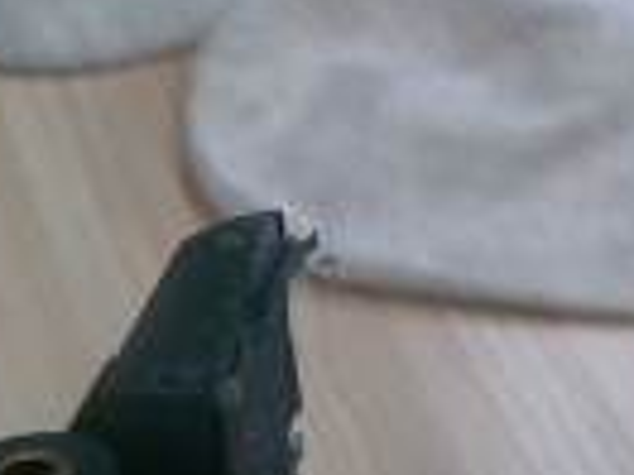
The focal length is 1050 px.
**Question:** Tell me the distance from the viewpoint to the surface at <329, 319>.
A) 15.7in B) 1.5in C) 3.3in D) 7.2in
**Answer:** D)

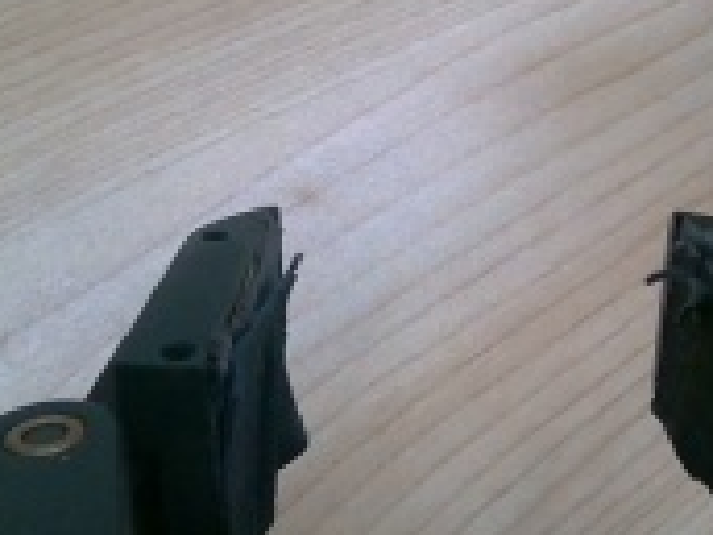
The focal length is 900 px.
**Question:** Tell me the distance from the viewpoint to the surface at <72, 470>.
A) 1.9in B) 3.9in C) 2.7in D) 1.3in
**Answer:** C)

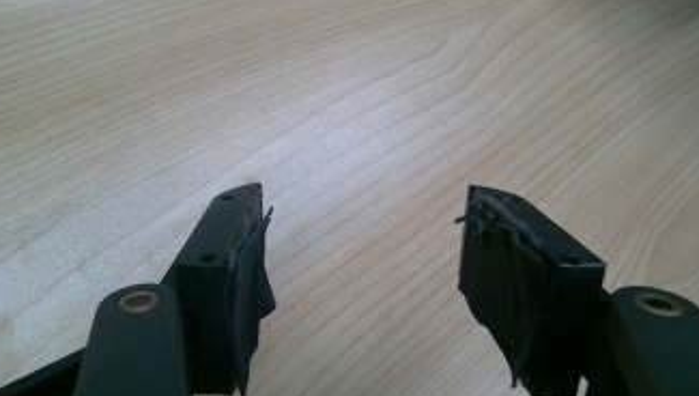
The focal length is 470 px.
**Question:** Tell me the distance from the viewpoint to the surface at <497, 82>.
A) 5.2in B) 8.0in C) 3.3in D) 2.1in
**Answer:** B)

